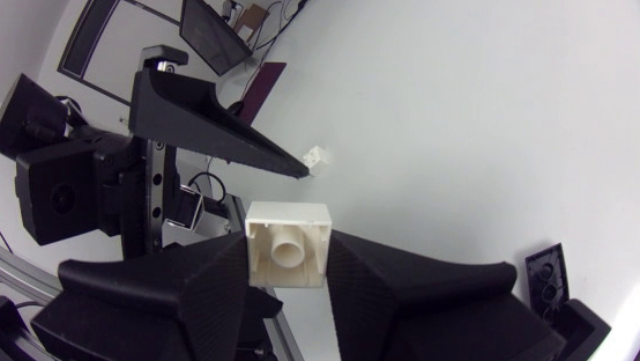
Operator: how far away is the white brick at pixel (287, 245) from the spot at (138, 147)
Measure in centimeters. Roughly is fine.
Robot: 10 cm
Operator: how much deeper in the frame is the white brick at pixel (287, 245) than the spot at (362, 295)
Measure in centimeters. Roughly is fine.
Robot: 4 cm
Operator: Tell which is farther away: the spot at (257, 258) or the spot at (309, 26).
Robot: the spot at (309, 26)
Operator: Kindly provide the distance between the spot at (269, 43) and the spot at (333, 181). Measure in centimeters. Roughly is fine.
Robot: 87 cm
